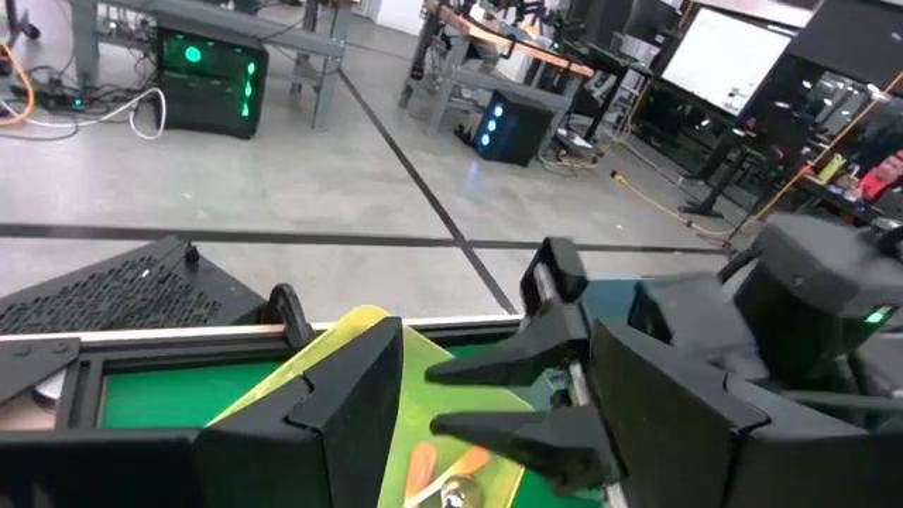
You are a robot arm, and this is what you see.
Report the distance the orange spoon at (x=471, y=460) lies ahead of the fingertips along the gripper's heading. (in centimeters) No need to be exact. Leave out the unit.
21
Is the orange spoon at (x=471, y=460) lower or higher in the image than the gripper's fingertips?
lower
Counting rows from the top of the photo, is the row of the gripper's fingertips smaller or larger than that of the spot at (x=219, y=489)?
smaller
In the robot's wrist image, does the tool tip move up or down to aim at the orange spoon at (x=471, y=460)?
down
